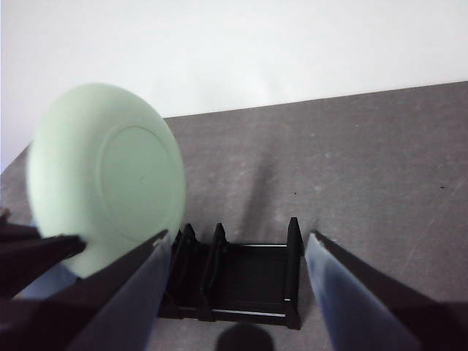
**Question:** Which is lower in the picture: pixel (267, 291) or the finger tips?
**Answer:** pixel (267, 291)

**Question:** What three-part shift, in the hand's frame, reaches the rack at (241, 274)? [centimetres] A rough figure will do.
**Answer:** 0 right / 24 down / 29 forward

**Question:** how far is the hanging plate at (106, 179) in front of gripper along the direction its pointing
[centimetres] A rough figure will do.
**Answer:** 17

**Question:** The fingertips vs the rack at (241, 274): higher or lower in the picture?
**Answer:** higher

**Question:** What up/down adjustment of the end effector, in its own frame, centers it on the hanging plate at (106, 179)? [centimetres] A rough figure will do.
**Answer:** 4 down

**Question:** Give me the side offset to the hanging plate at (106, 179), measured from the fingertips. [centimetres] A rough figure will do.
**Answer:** 12 left

